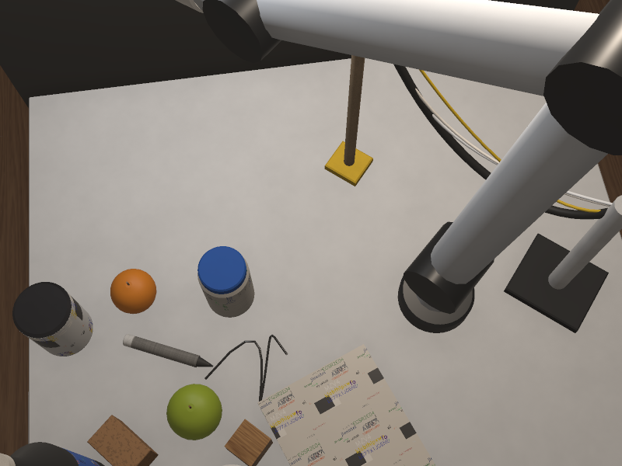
Question: Depth comparison between the jar at (x=225, y=281) and the point at (x=268, y=237): which is farther?
Answer: point at (x=268, y=237)

Question: Depth comparison between the point at (x=530, y=153) and the marker at (x=165, y=351): which is farther?
Answer: marker at (x=165, y=351)

Question: Depth comparison between the point at (x=529, y=166) and the point at (x=578, y=252): which is farther?
Answer: point at (x=578, y=252)

